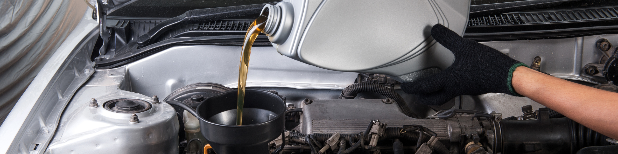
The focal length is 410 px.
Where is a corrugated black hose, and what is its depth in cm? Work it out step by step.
Location: (378, 90)
Edges: (346, 87), (423, 117)
Size in the image = √((423 - 346)² + (117 - 87)²) = 83 px
Actual size ≈ 15.9 cm
Depth = focal length × actual size / size in the image = 410 × 15.9 / 83 = 78.5 cm
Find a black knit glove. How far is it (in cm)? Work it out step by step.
Location: (465, 71)
Edges: (401, 86), (527, 66)
Size in the image = √((527 - 401)² + (86 - 66)²) = 128 px
Actual size ≈ 18.5 cm
Depth = focal length × actual size / size in the image = 410 × 18.5 / 128 = 59.3 cm
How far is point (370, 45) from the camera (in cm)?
60.4
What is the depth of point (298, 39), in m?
0.564
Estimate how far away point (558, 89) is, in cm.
53.9
